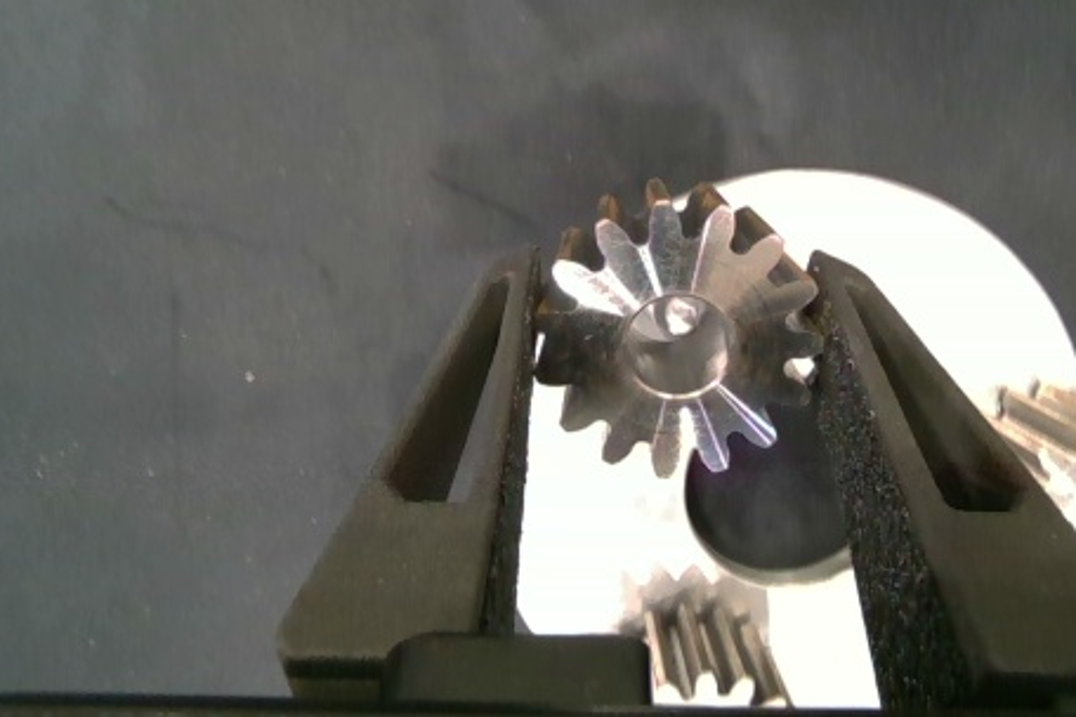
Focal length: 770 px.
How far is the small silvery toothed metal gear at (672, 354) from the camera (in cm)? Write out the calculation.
Actual span: about 3.8 cm
Edges: (648, 442), (716, 194)
Span in the image = sqrt((716 - 648)^2 + (442 - 194)^2) = 257 px
Distance from the camera = focal length * actual span / span in the image = 770 * 3.8 / 257 = 11.4 cm
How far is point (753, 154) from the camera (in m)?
0.167
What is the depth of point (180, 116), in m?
0.158
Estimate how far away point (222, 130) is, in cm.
15.9
